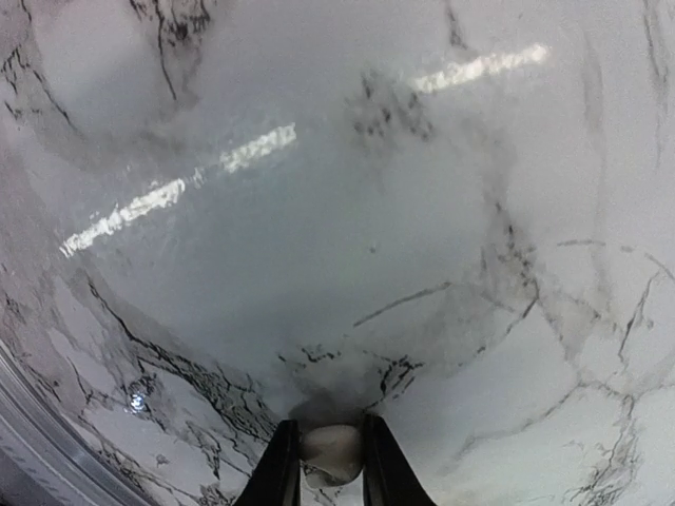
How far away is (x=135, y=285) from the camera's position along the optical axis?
3.03 inches

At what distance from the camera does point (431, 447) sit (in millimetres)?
97

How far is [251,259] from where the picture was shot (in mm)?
73

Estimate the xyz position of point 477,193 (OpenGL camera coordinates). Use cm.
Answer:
(2.8, 1.1, -6.5)

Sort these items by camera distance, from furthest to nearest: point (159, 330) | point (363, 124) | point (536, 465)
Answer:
point (536, 465) > point (159, 330) > point (363, 124)

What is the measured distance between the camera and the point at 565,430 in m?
0.10

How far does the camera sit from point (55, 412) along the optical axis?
0.355 feet

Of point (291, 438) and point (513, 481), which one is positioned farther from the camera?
point (513, 481)

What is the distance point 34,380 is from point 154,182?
0.336 ft

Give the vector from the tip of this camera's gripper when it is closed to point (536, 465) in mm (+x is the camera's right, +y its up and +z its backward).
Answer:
(75, -27, -9)

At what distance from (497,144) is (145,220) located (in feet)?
0.24

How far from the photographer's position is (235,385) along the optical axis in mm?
88

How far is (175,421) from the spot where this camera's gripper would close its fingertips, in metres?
0.05

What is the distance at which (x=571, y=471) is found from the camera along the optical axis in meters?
0.11

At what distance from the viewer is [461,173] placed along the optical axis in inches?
2.49

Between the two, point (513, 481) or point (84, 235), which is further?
point (513, 481)

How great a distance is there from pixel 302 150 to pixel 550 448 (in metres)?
0.12

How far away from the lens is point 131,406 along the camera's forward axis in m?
0.10

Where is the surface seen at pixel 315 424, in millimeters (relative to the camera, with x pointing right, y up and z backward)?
(-4, -48, -93)

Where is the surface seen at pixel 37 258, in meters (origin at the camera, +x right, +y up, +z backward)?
(-0.078, -0.002, -0.076)

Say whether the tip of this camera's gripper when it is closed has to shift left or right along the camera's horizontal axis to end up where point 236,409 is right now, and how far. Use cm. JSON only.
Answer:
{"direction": "left", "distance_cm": 2.7}

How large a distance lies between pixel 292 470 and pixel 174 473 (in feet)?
0.23

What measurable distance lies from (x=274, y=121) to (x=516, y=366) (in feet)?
0.27

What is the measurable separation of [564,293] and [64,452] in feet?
0.69

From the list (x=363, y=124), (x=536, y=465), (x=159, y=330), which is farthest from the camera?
(x=536, y=465)

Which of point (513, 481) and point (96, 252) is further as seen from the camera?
point (513, 481)

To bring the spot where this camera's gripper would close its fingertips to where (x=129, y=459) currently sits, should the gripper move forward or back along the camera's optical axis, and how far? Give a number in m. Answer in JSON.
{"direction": "forward", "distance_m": 0.019}
